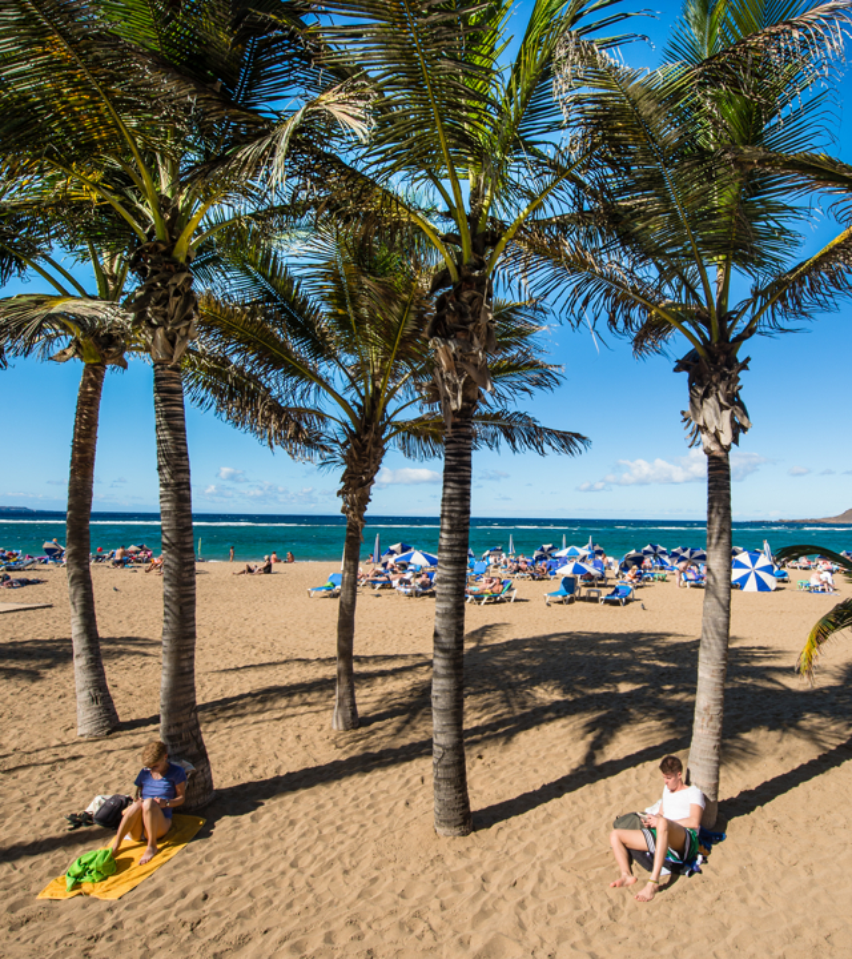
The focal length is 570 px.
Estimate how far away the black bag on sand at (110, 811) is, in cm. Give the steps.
Edge pixels: (120, 794), (103, 827)
Real span: about 29.8 cm
Span in the image = sqrt((120 - 103)^2 + (827 - 794)^2) = 37 px
Depth = focal length * real span / span in the image = 570 * 29.8 / 37 = 459.1 cm
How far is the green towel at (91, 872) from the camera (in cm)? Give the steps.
Edge pixels: (65, 875), (115, 860)
Real span: about 35.9 cm
Span in the image = sqrt((115 - 65)^2 + (875 - 860)^2) = 52 px
Depth = focal length * real span / span in the image = 570 * 35.9 / 52 = 393.5 cm
